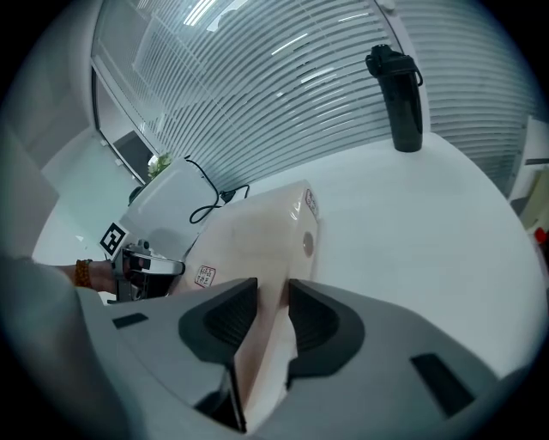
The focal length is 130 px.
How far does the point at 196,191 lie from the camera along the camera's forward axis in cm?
41.4

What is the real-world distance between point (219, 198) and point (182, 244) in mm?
220

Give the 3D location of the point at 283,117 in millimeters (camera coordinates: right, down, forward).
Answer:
(24, -299, 329)

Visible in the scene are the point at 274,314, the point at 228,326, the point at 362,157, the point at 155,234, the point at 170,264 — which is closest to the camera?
the point at 228,326

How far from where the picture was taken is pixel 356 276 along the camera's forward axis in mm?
135

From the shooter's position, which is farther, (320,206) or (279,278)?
(320,206)

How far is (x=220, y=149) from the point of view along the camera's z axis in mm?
481

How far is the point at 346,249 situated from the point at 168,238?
486 millimetres

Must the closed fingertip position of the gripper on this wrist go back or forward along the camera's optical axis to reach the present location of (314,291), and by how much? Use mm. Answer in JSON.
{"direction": "back", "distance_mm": 28}

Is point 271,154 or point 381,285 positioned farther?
point 271,154

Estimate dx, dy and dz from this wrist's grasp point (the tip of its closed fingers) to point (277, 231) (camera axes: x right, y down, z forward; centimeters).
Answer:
(0.9, -3.8, 2.8)

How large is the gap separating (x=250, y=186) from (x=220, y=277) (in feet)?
1.401

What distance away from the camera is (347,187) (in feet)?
0.769

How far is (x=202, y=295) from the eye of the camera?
0.068 m

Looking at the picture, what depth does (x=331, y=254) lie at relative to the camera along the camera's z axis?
171mm

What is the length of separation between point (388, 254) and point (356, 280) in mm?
51

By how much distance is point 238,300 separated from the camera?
79mm

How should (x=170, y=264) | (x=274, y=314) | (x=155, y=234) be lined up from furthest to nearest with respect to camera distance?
(x=155, y=234) > (x=170, y=264) > (x=274, y=314)

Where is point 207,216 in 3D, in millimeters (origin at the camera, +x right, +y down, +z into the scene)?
(-251, -3, 443)

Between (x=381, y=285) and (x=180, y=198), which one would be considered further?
(x=180, y=198)

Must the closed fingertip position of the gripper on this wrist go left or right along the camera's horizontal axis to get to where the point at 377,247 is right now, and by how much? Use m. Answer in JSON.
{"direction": "right", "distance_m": 0.139}

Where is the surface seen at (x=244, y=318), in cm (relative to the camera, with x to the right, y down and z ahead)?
(-2.5, 7.9, 8.5)

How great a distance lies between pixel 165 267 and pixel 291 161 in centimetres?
44.9

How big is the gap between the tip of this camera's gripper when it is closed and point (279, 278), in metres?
0.012

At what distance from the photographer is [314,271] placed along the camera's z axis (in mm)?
168

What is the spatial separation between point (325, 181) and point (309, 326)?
28.0 centimetres

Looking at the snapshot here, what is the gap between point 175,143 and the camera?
51.0 centimetres
